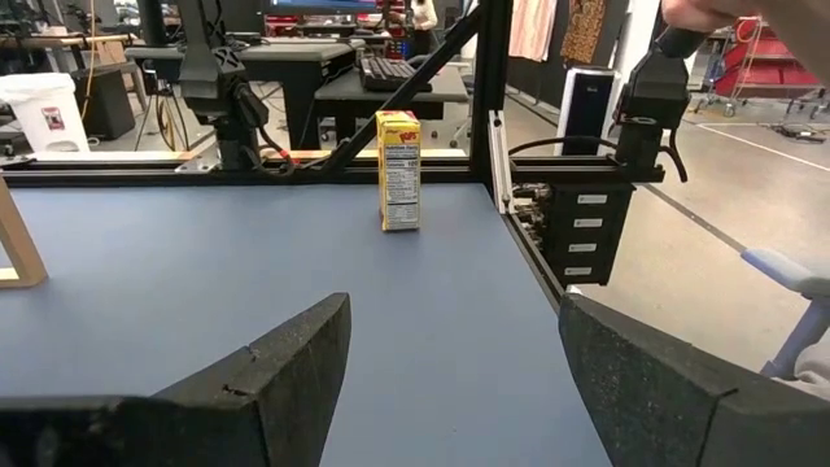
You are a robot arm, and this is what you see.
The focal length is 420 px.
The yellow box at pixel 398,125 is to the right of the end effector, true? no
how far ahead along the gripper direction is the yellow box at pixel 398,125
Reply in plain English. The fingertips would draw even with the yellow box at pixel 398,125 after a forward move of 341 mm.
